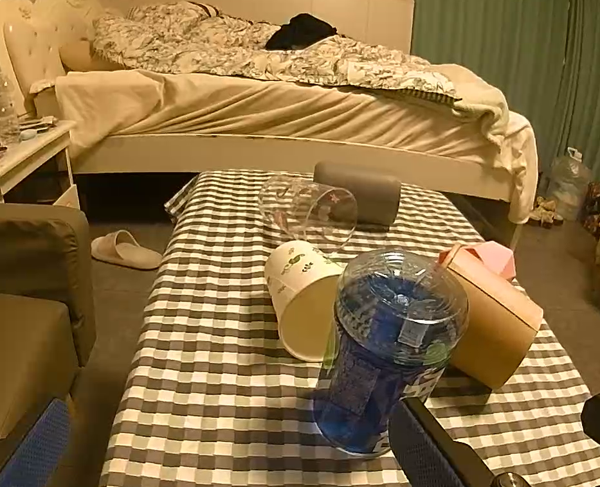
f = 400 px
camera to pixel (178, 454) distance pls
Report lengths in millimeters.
~197 millimeters
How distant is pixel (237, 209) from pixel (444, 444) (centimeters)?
~41.6 centimeters
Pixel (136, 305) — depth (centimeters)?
~103.7 centimeters
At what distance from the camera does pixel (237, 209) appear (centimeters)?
~47.4 centimeters
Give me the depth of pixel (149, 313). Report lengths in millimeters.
~300 millimeters
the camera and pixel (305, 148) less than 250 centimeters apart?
Yep
